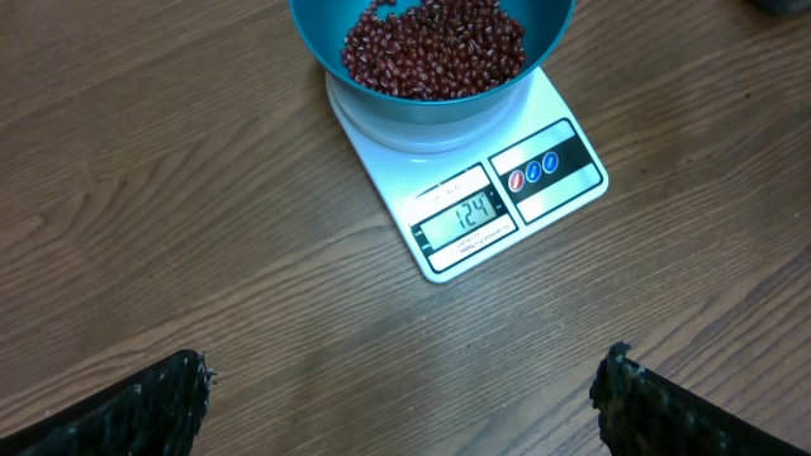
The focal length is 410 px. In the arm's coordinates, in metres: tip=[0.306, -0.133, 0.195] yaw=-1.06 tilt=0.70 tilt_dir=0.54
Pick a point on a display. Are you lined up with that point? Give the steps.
Display: pixel (468, 212)
Where the gripper would land if it went straight down: (412, 344)
Error right in the image ~ 0.039 m
Error up in the image ~ 0.092 m
Image right, in the arm's axes = (cos(yaw), sin(yaw)) = (cos(-1.06), sin(-1.06)) = (0.489, -0.872)
Image up, in the arm's axes = (-sin(yaw), cos(yaw)) = (0.872, 0.489)
Move = error right * image right + error up * image up = 0.039 * (0.489, -0.872) + 0.092 * (0.872, 0.489) = (0.099, 0.011) m
New position = tip + move = (0.306, -0.133) + (0.099, 0.011) = (0.405, -0.122) m
Distance to move = sqrt(0.099**2 + 0.011**2) = 0.100 m
Lined up (within 0.02 m)? 0.100 >= 0.02, so no
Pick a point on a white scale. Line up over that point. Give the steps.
White scale: pixel (508, 190)
Where the gripper would land if it went straight down: (412, 344)
Error right in the image ~ 0.068 m
Error up in the image ~ 0.107 m
Image right, in the arm's axes = (cos(yaw), sin(yaw)) = (cos(-1.06), sin(-1.06)) = (0.489, -0.872)
Image up, in the arm's axes = (-sin(yaw), cos(yaw)) = (0.872, 0.489)
Move = error right * image right + error up * image up = 0.068 * (0.489, -0.872) + 0.107 * (0.872, 0.489) = (0.127, -0.007) m
New position = tip + move = (0.306, -0.133) + (0.127, -0.007) = (0.433, -0.140) m
Distance to move = sqrt(0.127**2 + (-0.007)**2) = 0.127 m
Lined up before moving (within 0.02 m)? 0.127 >= 0.02, so no
